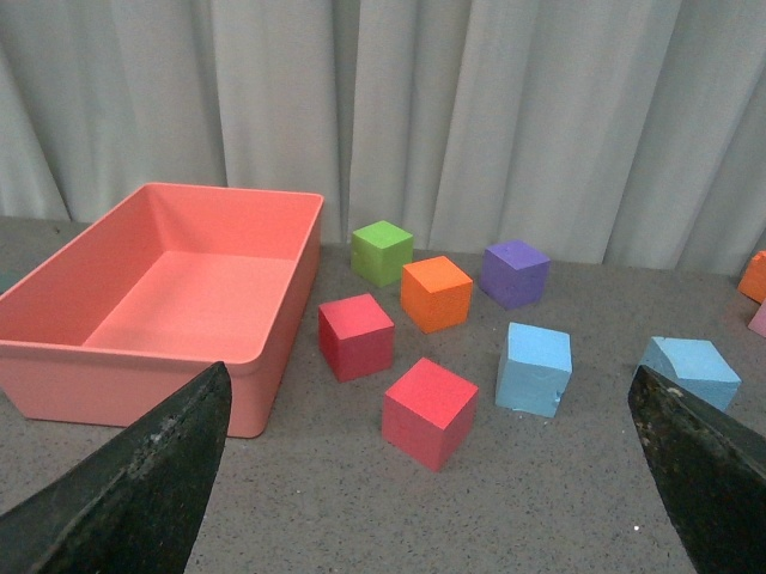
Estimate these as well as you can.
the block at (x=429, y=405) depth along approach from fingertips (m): 0.216
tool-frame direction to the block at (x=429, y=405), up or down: down
